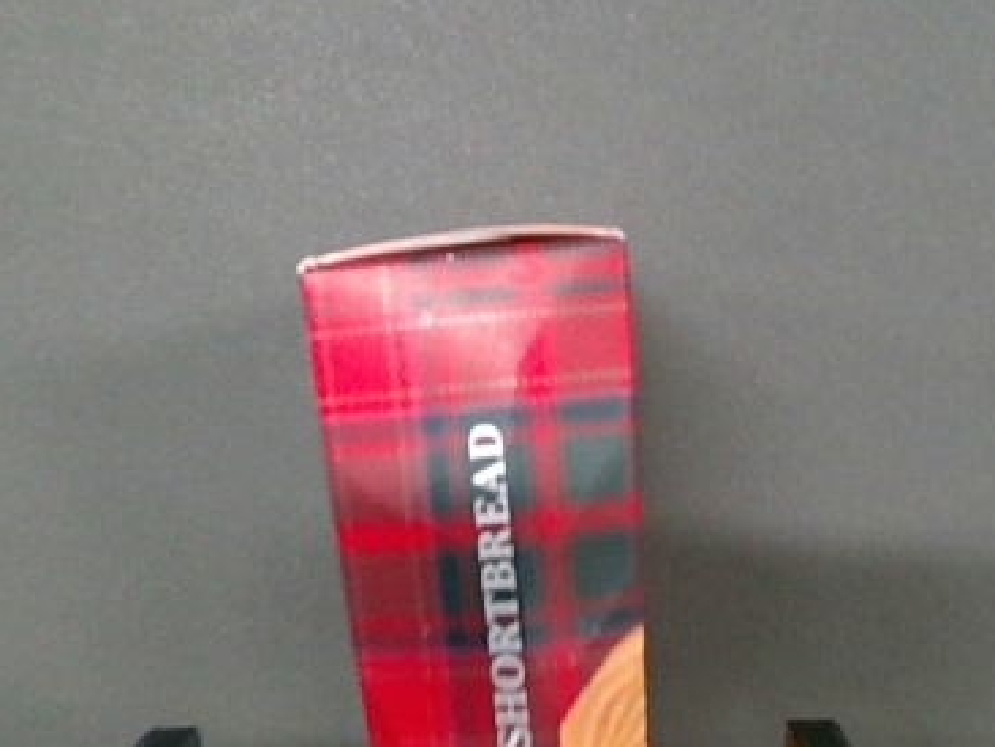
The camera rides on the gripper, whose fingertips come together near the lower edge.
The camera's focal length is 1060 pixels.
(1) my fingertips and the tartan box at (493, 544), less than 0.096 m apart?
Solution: Yes.
